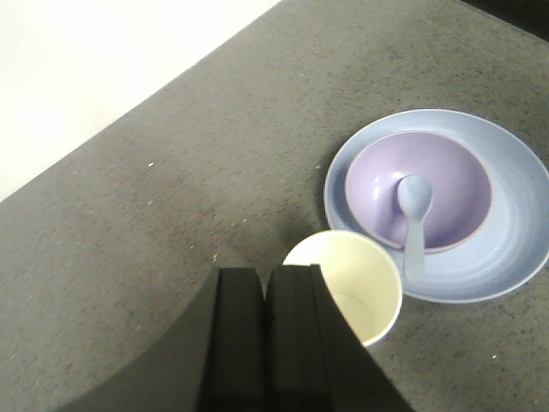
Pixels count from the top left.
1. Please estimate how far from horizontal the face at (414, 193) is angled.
10 degrees
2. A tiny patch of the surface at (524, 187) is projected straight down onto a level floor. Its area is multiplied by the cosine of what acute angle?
37 degrees
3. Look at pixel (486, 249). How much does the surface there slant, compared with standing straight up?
90 degrees
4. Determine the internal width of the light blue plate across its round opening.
0.206 m
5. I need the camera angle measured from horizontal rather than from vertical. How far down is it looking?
61 degrees
